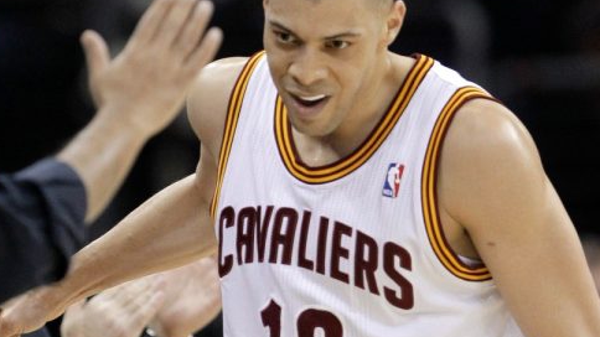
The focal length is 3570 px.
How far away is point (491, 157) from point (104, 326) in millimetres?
2440

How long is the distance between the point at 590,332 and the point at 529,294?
6.8 inches

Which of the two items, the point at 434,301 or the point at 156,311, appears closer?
the point at 434,301

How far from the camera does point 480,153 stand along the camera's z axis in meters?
8.52

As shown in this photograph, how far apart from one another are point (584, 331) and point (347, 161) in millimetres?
929

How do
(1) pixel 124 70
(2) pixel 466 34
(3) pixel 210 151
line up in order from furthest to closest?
(2) pixel 466 34, (3) pixel 210 151, (1) pixel 124 70

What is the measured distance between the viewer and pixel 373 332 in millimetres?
8871

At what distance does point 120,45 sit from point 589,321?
35.5 feet

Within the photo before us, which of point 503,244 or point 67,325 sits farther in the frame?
point 67,325

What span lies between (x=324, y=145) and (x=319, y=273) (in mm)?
421

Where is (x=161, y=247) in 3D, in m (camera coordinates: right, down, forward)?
(-0.39, 0.22, 10.01)

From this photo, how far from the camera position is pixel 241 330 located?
370 inches

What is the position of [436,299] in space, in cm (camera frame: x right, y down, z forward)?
(34, 32, 881)

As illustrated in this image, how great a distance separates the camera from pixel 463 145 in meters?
8.62

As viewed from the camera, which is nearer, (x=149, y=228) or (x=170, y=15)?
(x=170, y=15)

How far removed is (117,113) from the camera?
749 centimetres

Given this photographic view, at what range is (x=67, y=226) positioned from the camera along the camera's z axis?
6.80 m

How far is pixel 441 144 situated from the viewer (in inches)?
344

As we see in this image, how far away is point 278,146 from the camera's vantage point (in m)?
9.42

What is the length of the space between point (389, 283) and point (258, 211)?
60 centimetres

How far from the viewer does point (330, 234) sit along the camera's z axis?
8.99 meters

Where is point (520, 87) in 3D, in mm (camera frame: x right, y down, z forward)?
(1255, -463, 20371)

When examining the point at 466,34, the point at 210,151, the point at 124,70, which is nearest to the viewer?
the point at 124,70
